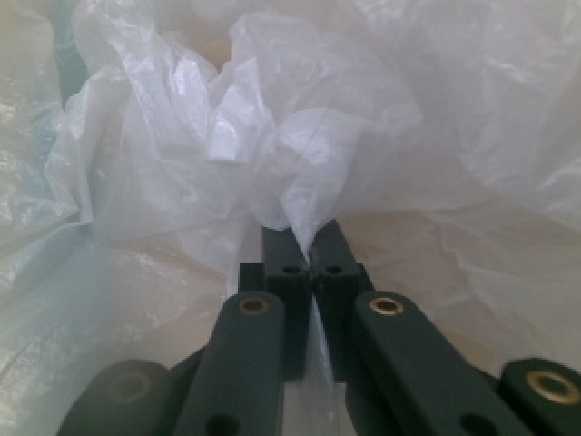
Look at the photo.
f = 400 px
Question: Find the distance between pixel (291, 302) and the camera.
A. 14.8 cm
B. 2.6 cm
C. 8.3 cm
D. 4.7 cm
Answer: C.

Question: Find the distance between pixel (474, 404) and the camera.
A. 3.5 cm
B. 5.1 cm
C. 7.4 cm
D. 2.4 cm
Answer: B.

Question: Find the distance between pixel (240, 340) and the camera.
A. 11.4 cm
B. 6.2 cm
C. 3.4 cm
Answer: B.

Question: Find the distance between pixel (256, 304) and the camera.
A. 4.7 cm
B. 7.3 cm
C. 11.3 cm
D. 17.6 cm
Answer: B.

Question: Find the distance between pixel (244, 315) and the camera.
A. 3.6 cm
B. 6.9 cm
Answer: B.

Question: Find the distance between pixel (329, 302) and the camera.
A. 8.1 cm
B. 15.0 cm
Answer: A.

